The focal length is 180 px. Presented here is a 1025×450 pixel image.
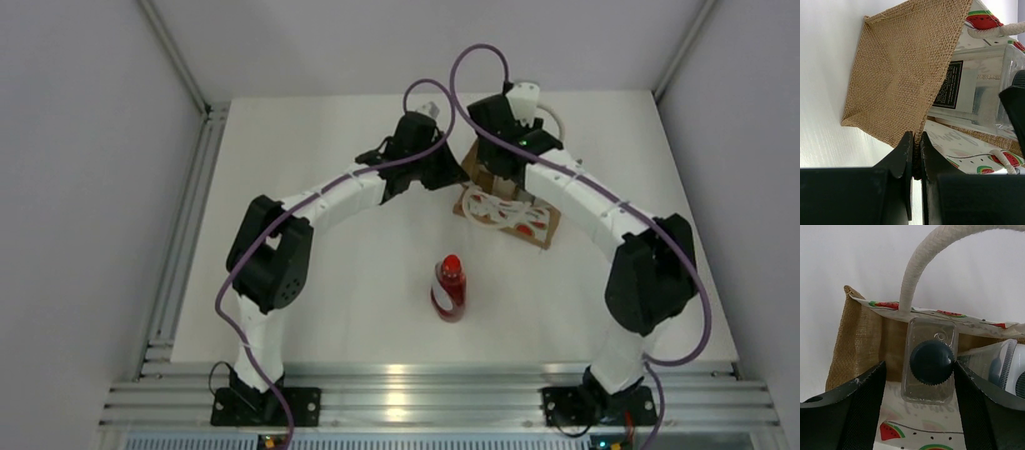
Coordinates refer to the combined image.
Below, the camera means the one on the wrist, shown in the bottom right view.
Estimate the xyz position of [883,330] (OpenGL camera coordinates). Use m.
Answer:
(-0.048, 0.011, -0.314)

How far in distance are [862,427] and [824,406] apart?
34 mm

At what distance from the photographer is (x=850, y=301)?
16.8 cm

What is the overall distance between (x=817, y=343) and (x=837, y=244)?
0.177m

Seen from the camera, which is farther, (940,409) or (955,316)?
(940,409)

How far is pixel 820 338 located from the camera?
0.320 m

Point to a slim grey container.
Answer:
(989, 363)

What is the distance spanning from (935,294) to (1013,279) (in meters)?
0.148

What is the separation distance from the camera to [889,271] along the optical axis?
0.326 m

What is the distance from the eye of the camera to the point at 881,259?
32.9 centimetres

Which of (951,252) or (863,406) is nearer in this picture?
(863,406)

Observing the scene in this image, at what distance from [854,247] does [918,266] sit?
0.279m

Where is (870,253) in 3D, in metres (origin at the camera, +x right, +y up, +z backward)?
(-0.073, 0.149, -0.330)

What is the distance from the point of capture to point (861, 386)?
3.75 inches

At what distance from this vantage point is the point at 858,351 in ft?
0.646

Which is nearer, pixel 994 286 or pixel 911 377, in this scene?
pixel 911 377

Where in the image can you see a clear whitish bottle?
(932, 361)

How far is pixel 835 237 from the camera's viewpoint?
1.098 ft

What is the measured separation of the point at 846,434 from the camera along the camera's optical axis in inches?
2.84
